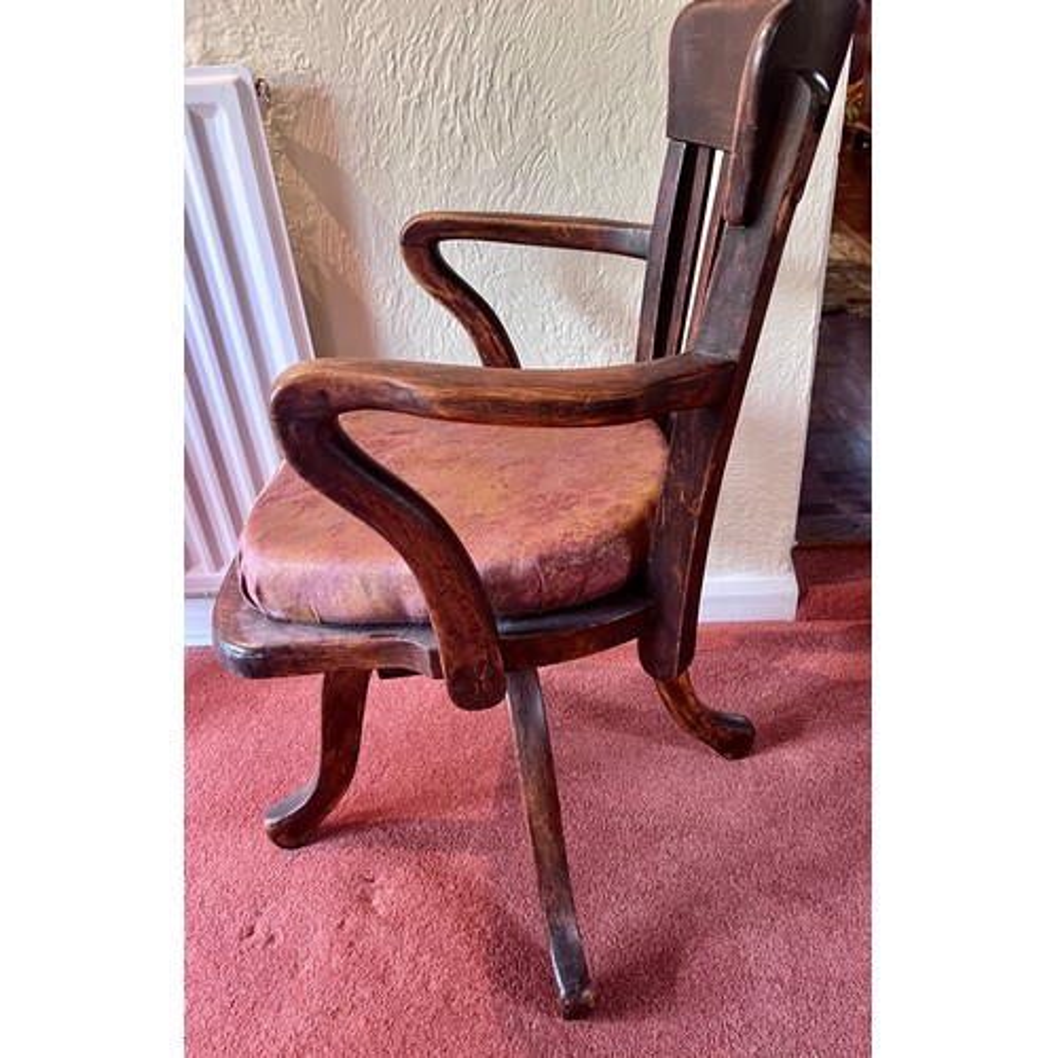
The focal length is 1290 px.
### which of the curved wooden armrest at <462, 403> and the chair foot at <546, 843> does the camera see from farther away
the chair foot

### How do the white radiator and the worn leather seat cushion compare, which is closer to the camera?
the worn leather seat cushion

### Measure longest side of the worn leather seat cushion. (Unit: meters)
0.42 metres

